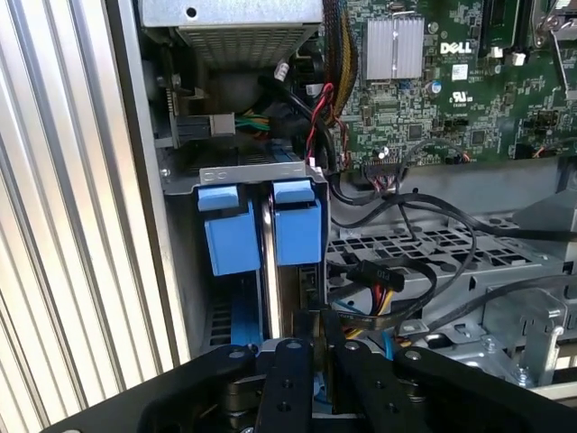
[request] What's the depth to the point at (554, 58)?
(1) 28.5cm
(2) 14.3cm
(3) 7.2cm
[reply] 1
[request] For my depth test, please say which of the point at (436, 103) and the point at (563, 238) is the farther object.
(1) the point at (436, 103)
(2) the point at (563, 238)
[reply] 1
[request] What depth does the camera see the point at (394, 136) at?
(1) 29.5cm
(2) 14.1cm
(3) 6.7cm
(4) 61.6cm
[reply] 1
